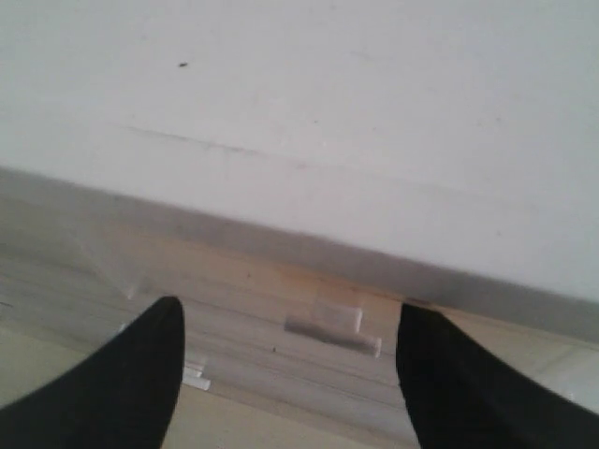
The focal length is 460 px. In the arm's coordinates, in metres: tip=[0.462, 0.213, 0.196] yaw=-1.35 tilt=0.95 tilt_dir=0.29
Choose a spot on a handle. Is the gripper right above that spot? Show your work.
Handle: pixel (330, 330)
Spot straight below the gripper: (319, 439)
Offset right in the image ≈ 0.009 m
Offset up in the image ≈ 0.006 m
Image right, in the arm's axes = (cos(yaw), sin(yaw)) = (cos(-1.35), sin(-1.35)) = (0.219, -0.976)
Image up, in the arm's axes = (-sin(yaw), cos(yaw)) = (0.976, 0.219)
Move = offset right × image right + offset up × image up = 0.009 × (0.219, -0.976) + 0.006 × (0.976, 0.219) = (0.008, -0.007) m
Target = tip + move = (0.462, 0.213) + (0.008, -0.007) = (0.470, 0.206) m
Length of the move = √(0.008² + (-0.007)²) = 0.011 m
Lined up (within 0.02 m)? 0.011 < 0.02, so yes
